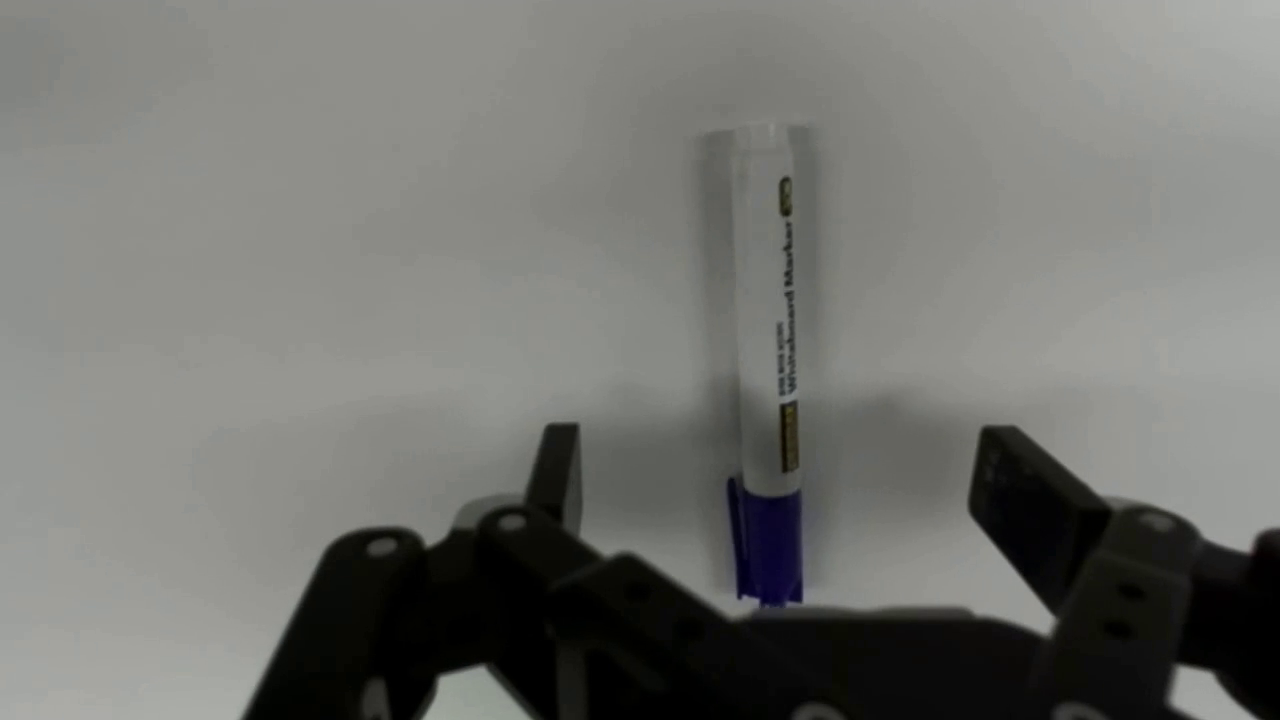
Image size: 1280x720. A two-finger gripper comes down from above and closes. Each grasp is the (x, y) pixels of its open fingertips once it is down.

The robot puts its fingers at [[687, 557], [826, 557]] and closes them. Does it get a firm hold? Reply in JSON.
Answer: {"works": false, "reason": "off_balance"}

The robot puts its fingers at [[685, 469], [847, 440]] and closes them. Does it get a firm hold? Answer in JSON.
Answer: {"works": true}

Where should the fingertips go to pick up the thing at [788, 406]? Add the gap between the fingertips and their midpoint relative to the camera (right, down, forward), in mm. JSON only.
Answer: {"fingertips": [[696, 391], [834, 381]], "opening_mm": 38, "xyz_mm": [33, 6, 200]}

